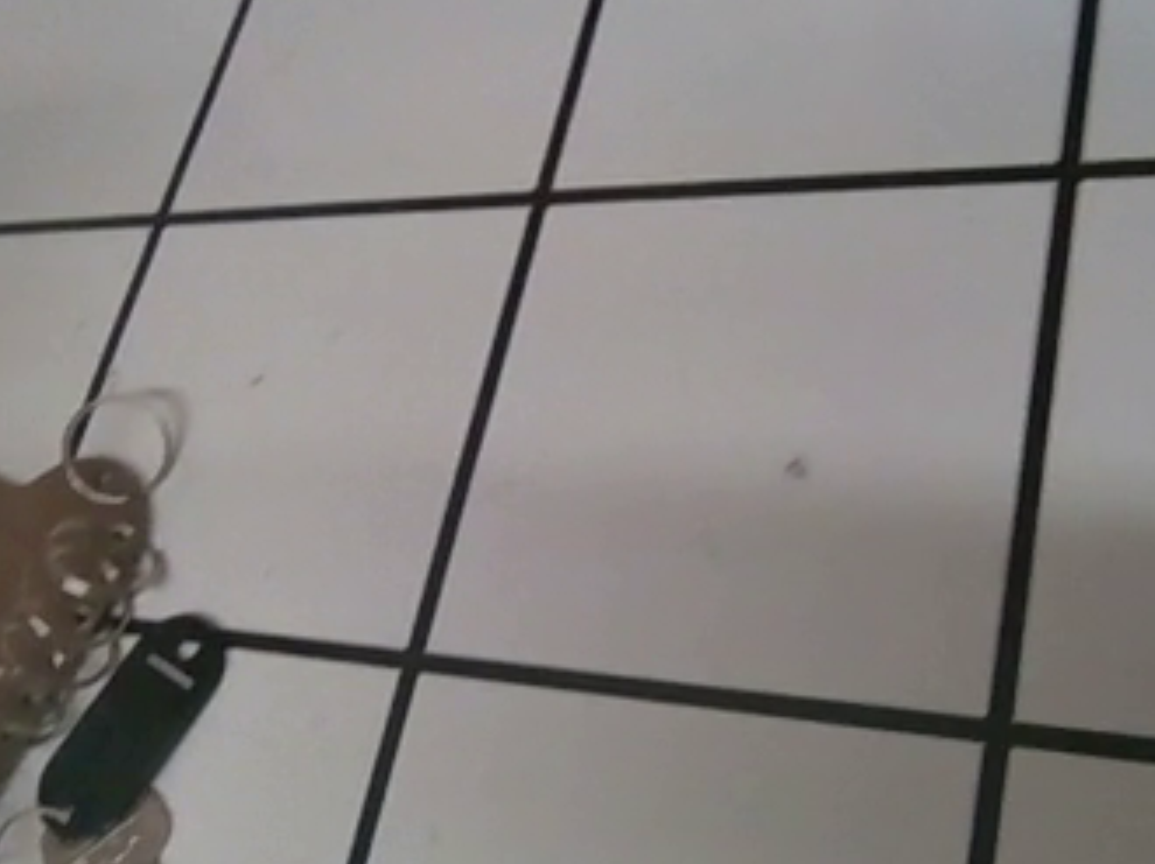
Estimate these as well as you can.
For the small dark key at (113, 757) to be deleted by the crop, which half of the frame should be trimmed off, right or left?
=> left
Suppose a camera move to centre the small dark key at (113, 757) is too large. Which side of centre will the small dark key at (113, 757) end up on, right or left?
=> right
